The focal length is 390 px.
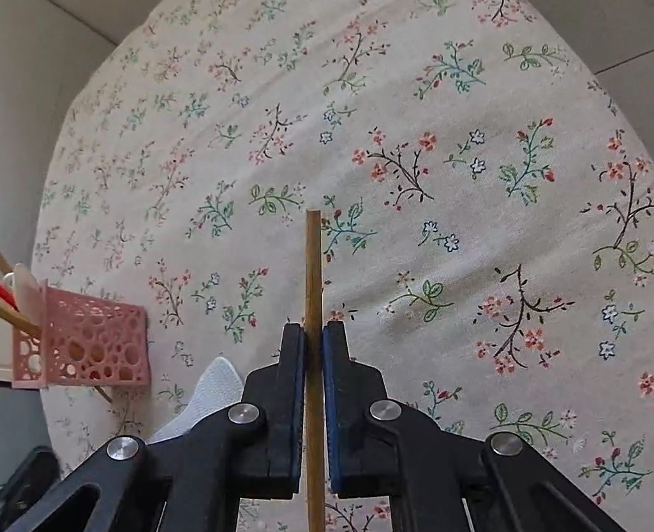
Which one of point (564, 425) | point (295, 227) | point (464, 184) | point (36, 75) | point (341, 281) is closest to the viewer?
point (564, 425)

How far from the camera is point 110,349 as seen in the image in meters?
0.266

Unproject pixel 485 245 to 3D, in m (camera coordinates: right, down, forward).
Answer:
(0.085, -0.010, 0.198)

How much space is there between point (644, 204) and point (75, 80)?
3.403ft

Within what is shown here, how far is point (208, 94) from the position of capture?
1.109 feet

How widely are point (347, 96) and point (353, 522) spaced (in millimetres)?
280

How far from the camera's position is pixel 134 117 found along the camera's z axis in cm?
39.7

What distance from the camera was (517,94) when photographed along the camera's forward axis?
19.9 cm

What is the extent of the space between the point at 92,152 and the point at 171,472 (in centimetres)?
49.6

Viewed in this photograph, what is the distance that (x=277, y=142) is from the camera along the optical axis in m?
0.277

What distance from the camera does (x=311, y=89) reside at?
0.277 meters

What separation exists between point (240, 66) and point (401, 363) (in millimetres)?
293

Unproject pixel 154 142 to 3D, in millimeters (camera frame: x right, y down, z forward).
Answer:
(-180, -126, 364)

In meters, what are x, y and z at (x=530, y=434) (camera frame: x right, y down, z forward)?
(0.104, 0.088, 0.168)

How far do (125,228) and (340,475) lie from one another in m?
0.361

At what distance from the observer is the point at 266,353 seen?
0.247 meters

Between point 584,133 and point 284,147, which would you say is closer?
point 584,133

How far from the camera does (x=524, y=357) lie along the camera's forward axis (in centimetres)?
17.8

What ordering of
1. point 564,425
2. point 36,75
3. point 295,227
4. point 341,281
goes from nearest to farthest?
point 564,425 → point 341,281 → point 295,227 → point 36,75

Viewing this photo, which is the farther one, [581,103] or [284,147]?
[284,147]

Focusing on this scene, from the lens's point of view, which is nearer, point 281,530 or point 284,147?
point 281,530

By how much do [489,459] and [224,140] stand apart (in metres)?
0.311

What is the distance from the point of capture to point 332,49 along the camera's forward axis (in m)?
0.276
